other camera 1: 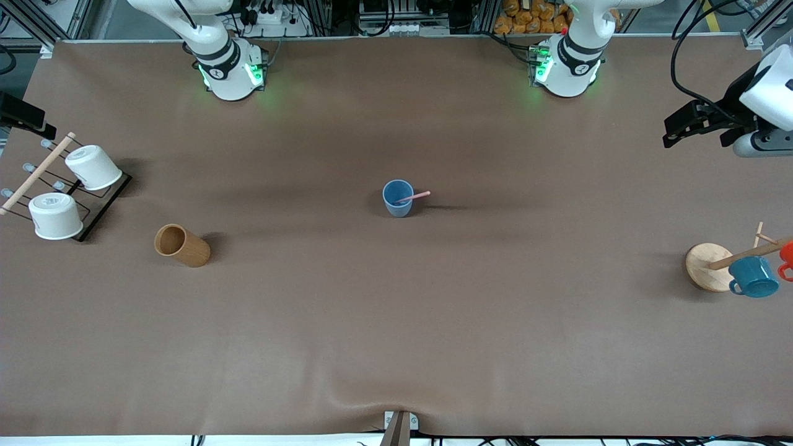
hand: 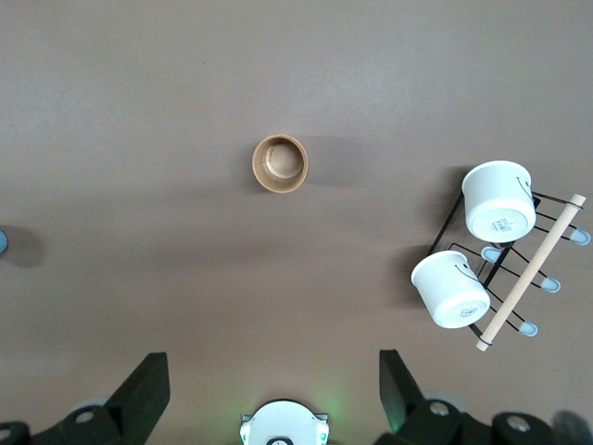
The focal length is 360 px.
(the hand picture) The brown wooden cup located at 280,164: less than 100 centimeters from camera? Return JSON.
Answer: {"answer": true}
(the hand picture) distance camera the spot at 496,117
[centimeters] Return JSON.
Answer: {"answer_cm": 59.6}
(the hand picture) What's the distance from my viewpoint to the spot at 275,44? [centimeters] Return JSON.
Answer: {"answer_cm": 57.5}
